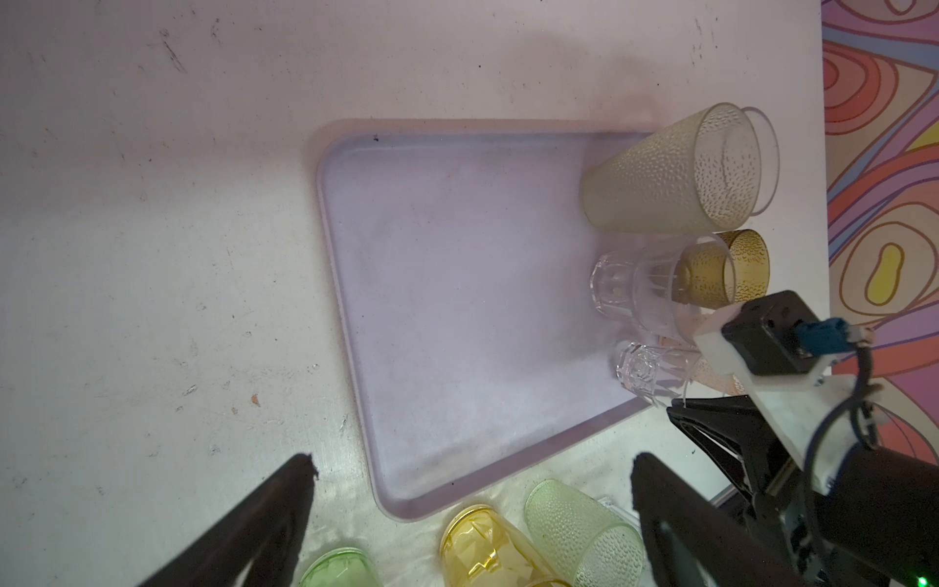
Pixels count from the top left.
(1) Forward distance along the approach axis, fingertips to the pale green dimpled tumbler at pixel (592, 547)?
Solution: Counting only the direction the gripper points, the pale green dimpled tumbler at pixel (592, 547) is ahead of the jaw tips by 7.1 centimeters.
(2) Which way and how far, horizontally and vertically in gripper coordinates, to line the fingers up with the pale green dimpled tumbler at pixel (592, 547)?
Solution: The alignment correction needed for the pale green dimpled tumbler at pixel (592, 547) in the gripper's own frame is 8.8 centimeters right and 17.6 centimeters down.
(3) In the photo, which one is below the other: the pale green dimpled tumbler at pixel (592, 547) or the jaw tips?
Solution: In the photo, the pale green dimpled tumbler at pixel (592, 547) is below the jaw tips.
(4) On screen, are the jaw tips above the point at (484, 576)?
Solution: Yes.
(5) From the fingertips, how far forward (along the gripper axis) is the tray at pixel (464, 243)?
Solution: For the fingertips to be even with the tray at pixel (464, 243), the arm must advance 19.1 centimeters.
